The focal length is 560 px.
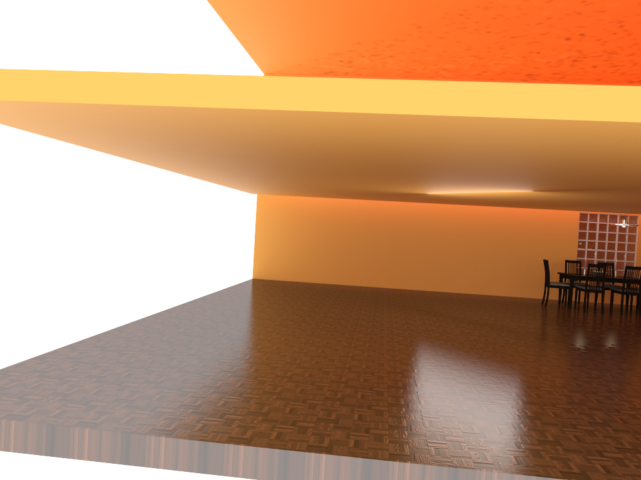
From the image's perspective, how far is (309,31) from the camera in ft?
28.5

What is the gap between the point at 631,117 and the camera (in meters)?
2.59

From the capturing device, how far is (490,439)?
3130 millimetres

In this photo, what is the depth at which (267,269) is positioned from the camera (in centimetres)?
1136

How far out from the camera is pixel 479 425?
3335 mm

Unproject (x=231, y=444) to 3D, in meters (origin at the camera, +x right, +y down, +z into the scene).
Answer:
(-0.46, 1.05, 2.84)

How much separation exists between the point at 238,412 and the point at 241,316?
344cm

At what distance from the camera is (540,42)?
8.60m

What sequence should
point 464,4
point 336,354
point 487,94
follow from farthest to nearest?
point 464,4 → point 336,354 → point 487,94

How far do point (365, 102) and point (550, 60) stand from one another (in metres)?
7.97

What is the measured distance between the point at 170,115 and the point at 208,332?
3.02 m

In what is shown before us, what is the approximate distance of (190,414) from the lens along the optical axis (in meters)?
3.24

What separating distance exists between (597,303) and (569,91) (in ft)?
29.8

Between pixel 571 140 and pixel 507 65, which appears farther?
pixel 507 65

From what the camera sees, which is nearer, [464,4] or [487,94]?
[487,94]

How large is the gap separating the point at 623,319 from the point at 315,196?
5537 millimetres

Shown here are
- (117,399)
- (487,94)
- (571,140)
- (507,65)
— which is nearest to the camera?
(487,94)

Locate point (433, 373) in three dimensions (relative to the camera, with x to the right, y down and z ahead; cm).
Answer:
(92, 109, 453)

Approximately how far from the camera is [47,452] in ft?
9.71

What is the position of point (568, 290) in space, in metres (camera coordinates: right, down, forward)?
(4.77, 0.98, 10.69)

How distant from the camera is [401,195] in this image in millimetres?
8870

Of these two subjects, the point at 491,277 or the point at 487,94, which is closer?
the point at 487,94

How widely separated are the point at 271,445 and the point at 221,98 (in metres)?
1.80
